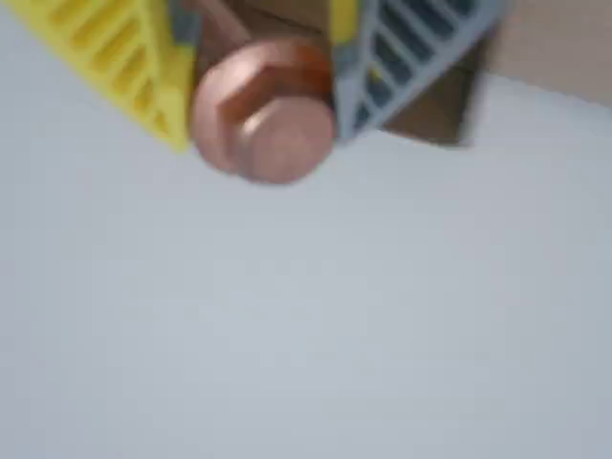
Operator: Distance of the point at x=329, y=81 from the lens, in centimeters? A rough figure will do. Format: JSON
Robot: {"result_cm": 9}
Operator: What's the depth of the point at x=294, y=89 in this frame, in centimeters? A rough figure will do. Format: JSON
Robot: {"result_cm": 8}
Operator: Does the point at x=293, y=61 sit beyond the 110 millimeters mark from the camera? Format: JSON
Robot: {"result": false}
